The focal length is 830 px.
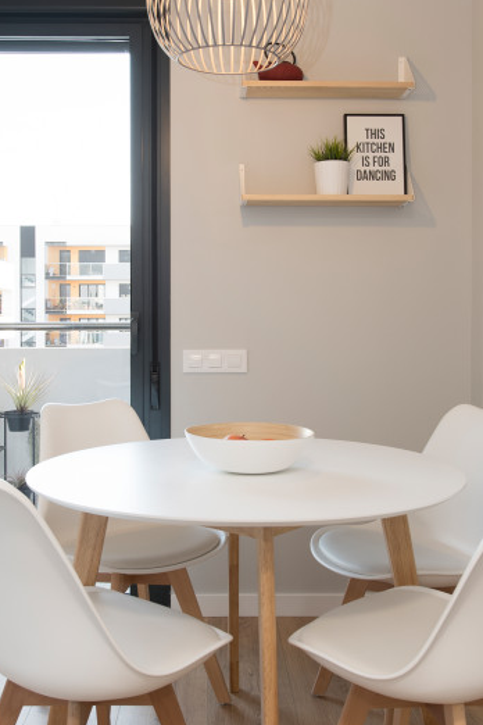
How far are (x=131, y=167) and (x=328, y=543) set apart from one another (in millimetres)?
1696

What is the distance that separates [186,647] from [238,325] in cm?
172

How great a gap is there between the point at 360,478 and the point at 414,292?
143 cm

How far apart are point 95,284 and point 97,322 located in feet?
0.51

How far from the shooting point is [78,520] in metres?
2.57

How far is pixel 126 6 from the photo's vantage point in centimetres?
309

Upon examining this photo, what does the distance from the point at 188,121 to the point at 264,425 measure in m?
1.39

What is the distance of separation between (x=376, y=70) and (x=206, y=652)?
2.35 metres

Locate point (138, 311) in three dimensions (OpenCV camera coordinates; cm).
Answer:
(-41, -20, 325)

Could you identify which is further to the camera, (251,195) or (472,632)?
(251,195)

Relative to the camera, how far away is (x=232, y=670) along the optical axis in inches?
102

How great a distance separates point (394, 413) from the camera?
321 cm

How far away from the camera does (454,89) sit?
125 inches

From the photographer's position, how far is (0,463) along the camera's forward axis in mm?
3290

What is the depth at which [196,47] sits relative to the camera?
2.07 metres

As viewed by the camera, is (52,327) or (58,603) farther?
(52,327)

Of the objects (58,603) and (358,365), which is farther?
(358,365)

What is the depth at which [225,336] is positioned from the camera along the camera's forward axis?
3.19 metres

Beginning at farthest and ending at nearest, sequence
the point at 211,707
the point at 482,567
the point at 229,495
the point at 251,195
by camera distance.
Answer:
1. the point at 251,195
2. the point at 211,707
3. the point at 229,495
4. the point at 482,567

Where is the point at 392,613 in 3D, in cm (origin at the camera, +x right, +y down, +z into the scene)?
(32, 54, 179)

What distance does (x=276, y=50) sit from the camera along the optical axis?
214 cm

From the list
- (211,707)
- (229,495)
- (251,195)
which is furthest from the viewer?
(251,195)

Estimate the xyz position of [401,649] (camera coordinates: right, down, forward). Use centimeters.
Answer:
(31, 55, 161)
